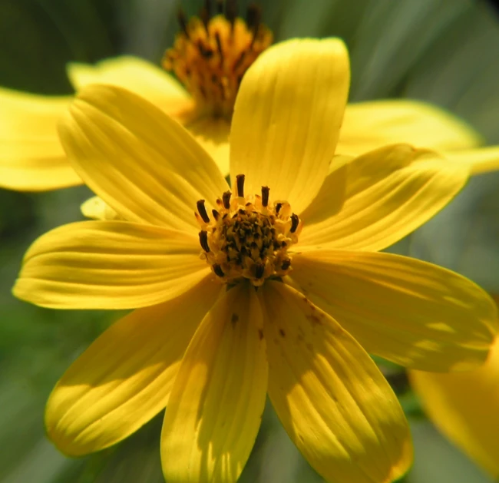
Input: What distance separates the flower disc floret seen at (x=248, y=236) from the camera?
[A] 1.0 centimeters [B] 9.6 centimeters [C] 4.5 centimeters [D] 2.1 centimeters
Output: [B] 9.6 centimeters
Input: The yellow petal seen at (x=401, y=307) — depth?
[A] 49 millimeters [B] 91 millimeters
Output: [B] 91 millimeters
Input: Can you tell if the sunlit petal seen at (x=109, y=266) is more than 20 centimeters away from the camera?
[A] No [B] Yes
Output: [A] No
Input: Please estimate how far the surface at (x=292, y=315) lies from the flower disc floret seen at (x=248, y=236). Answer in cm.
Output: 0.9 centimeters
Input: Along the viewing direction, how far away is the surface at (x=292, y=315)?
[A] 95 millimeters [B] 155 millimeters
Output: [A] 95 millimeters
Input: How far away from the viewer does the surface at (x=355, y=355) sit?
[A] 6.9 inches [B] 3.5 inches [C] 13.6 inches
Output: [B] 3.5 inches
